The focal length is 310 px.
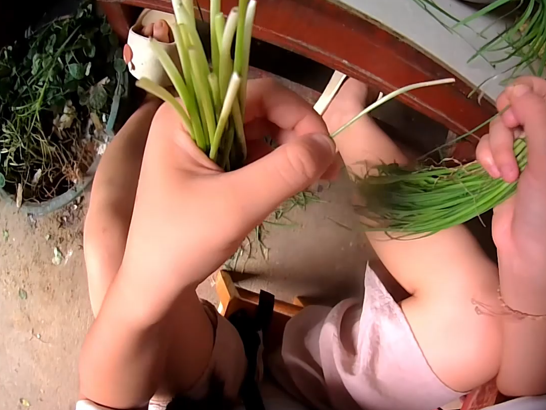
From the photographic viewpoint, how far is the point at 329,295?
2.778ft

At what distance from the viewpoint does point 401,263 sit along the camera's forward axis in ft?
1.068

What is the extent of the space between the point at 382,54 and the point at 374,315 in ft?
0.962

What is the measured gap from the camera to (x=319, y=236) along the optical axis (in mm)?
826

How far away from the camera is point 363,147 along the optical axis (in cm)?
42.5

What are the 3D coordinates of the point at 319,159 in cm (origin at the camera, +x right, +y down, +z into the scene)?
(1.7, -1.7, 11.0)

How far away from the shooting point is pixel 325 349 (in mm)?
338

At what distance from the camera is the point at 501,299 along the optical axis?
0.564ft

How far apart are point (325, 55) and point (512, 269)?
1.048 ft

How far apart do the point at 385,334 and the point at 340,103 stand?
1.173 ft

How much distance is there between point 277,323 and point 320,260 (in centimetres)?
32.2

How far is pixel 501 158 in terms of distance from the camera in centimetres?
13.7

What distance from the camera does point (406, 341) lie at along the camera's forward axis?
10.53 inches

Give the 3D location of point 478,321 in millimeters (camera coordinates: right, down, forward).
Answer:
(175, 101, 212)

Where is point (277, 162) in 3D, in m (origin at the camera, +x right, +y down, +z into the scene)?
(0.001, -0.015, 0.107)

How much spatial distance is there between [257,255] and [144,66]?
21.17 inches

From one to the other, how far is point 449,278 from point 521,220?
15.2 cm

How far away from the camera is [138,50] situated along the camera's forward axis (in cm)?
41.3
